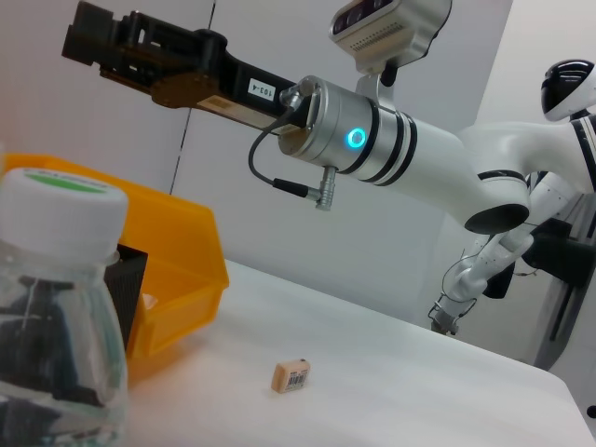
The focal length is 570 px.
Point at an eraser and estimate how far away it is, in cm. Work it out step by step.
Pixel: (291, 374)
Edge pixels: (271, 380), (308, 372)
Size in the image = sqrt((308 - 271)^2 + (380 - 372)^2) = 38 px
True size: about 3.3 cm
Distance from the camera = focal length * true size / size in the image = 570 * 3.3 / 38 = 49.5 cm
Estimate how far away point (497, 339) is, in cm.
238.6
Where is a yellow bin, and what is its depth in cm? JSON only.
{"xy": [172, 228], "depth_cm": 50.9}
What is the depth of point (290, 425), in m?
0.422
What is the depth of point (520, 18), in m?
2.320
